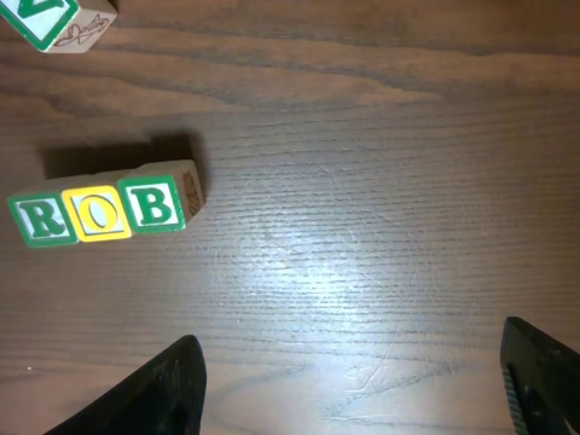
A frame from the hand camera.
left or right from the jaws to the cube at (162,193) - Left
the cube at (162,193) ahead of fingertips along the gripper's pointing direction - 11.1 centimeters
